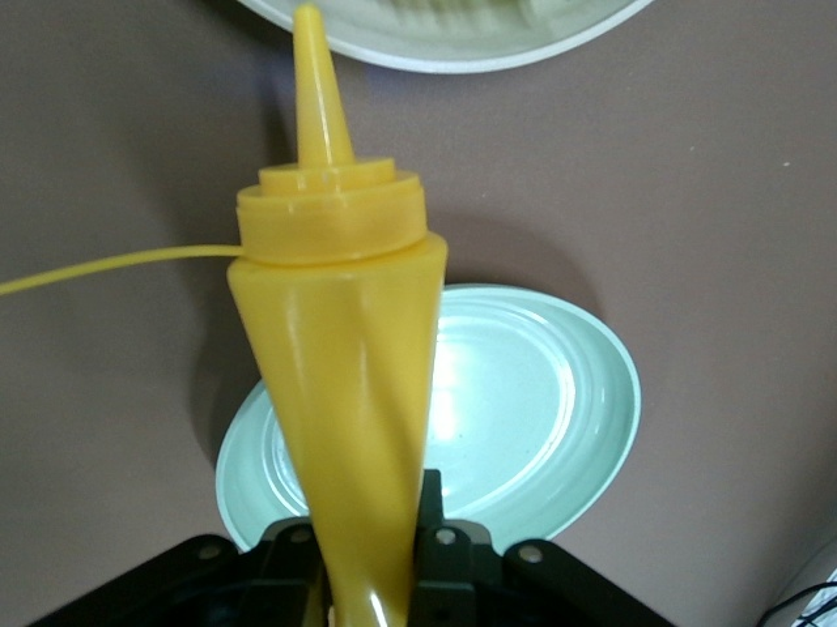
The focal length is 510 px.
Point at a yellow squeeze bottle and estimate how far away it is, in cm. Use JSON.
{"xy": [338, 277], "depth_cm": 8.5}
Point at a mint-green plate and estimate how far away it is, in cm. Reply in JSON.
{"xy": [536, 401], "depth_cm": 25.8}
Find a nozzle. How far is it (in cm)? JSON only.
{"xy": [323, 143], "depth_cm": 9.0}
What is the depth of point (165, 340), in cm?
19.7
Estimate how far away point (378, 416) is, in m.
0.10
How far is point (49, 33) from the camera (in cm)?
13.9
